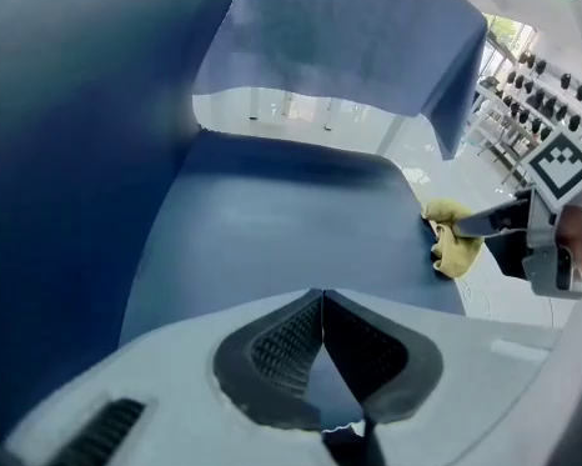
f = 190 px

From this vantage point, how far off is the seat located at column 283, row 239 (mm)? 208 mm
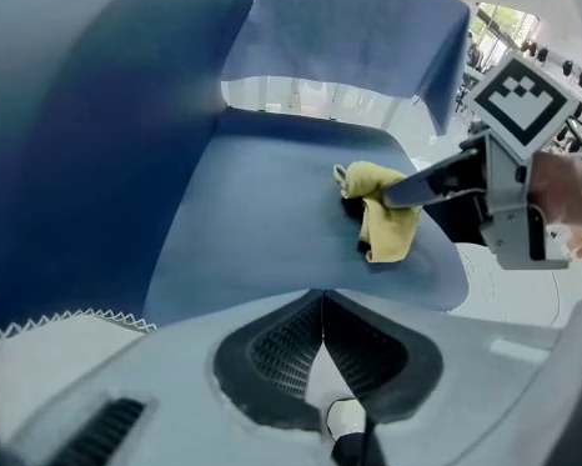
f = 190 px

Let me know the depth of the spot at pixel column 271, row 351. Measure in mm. 76 mm
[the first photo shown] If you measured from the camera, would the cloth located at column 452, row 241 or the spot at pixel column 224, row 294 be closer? The spot at pixel column 224, row 294
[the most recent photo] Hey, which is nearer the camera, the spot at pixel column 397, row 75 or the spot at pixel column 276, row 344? The spot at pixel column 276, row 344
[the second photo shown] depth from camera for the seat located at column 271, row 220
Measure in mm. 215 mm
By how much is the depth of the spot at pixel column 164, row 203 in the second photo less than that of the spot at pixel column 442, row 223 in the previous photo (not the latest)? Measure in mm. 38 mm
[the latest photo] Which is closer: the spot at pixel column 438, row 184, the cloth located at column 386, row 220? The spot at pixel column 438, row 184
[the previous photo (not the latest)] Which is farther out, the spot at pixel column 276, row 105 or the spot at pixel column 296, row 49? The spot at pixel column 276, row 105
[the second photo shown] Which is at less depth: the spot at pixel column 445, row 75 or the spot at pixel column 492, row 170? The spot at pixel column 492, row 170
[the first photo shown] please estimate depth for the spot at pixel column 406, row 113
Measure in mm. 355 mm
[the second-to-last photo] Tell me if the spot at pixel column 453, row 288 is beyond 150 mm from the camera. Yes
